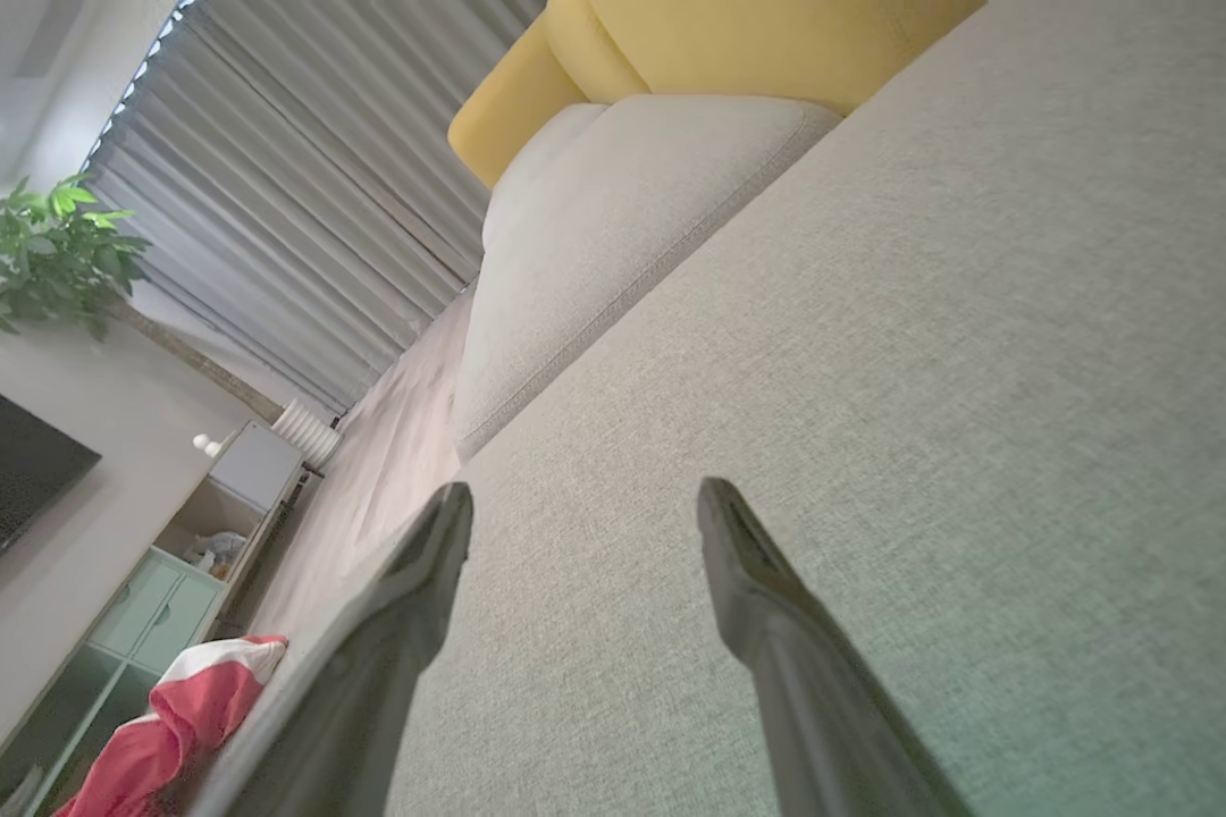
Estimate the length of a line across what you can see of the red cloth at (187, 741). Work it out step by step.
True size ≈ 6.0 cm
Edge pixels: (152, 711), (208, 758)
Size in the image = √((208 − 152)² + (758 − 711)²) = 73 px
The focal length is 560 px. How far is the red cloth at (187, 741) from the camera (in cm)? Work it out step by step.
Depth = focal length × true size ÷ size in the image = 560 × 6.0 ÷ 73 = 46.0 cm
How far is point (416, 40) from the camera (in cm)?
296.2
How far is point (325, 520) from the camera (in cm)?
246.9
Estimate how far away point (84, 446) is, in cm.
241.8
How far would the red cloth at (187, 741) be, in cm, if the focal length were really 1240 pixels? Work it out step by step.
Depth = focal length × true size ÷ size in the image = 1240 × 6.0 ÷ 73 = 101.9 cm
